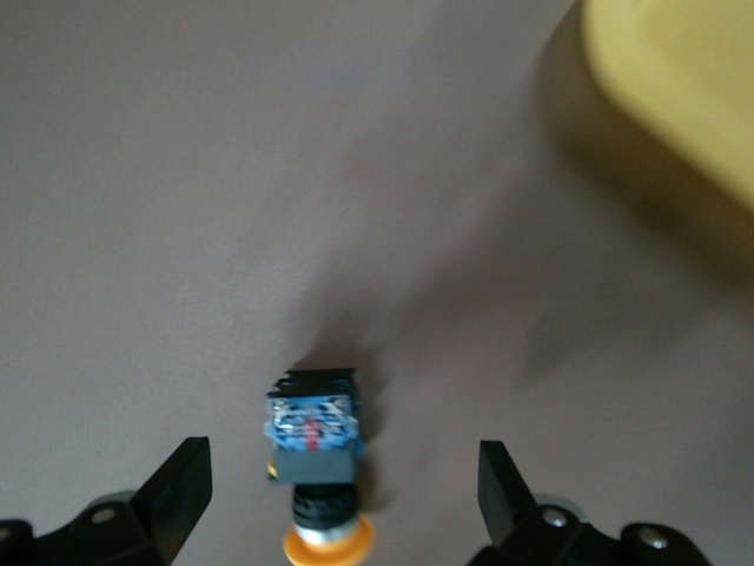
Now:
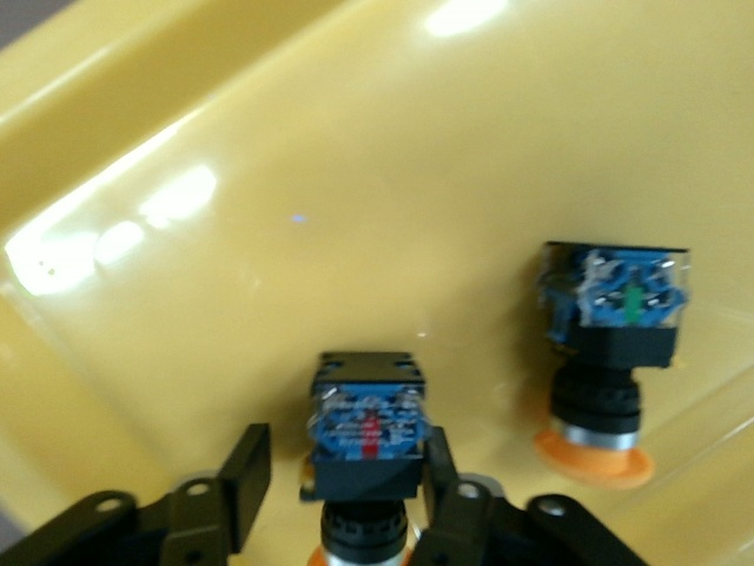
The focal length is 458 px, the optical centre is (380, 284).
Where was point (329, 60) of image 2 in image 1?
out of view
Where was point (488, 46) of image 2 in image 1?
out of view
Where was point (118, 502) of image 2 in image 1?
on the gripper
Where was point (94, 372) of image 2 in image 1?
[716, 109]
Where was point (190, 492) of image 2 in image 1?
on the gripper
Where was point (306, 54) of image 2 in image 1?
out of view
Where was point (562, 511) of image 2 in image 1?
on the gripper
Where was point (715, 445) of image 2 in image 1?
out of view
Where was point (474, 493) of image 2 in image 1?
on the gripper
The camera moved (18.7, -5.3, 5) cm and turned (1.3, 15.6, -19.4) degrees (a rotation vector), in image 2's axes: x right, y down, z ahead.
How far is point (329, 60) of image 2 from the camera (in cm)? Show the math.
Match in image 1: out of view, so can't triangulate
Depth by eye ≈ 14.4 cm
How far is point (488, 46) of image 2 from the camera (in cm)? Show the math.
Match in image 1: out of view, so can't triangulate
Depth by eye ≈ 15.0 cm
